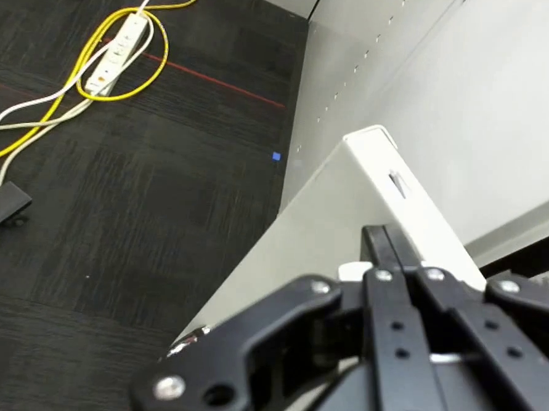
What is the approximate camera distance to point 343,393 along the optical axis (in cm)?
8.6

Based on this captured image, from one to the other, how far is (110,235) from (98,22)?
77.2 centimetres

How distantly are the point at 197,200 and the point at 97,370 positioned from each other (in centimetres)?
53.6

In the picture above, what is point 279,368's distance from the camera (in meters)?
0.110

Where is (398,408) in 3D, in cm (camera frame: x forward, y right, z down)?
(7.1, 2.0, 3.2)

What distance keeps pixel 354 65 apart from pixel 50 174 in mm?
859

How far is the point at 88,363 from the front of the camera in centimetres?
109.4

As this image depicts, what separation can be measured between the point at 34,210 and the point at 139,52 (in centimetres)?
65.4

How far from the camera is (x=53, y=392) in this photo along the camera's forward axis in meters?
1.046

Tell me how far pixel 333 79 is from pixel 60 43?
2.847ft

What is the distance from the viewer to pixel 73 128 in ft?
4.405

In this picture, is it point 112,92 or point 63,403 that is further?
point 112,92

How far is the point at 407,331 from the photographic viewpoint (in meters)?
0.094

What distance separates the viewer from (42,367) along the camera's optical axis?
1059 millimetres

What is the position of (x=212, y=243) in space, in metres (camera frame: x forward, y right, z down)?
(1.343, -0.180, 0.112)

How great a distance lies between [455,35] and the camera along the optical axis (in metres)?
0.665

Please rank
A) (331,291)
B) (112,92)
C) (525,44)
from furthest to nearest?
(112,92), (525,44), (331,291)

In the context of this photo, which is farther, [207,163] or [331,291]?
[207,163]

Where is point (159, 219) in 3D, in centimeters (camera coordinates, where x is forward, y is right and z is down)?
(131.6, -32.8, 4.1)

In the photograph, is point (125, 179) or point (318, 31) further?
point (318, 31)

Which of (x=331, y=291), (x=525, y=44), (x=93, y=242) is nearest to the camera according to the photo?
(x=331, y=291)

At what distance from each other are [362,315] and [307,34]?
1.942 m

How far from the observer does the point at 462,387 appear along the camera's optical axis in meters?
0.086
